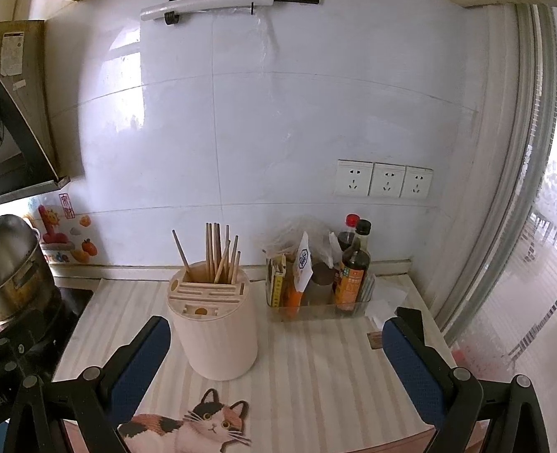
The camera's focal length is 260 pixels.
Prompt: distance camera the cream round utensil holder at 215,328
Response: Somewhere near 36.0 cm.

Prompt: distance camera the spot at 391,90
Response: Somewhere near 46.6 cm.

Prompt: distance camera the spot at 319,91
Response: Somewhere near 47.1 cm.

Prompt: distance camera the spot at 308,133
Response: Somewhere near 51.9 cm.

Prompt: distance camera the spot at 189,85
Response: Somewhere near 44.4 cm.

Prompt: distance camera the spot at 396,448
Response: Somewhere near 30.1 cm.

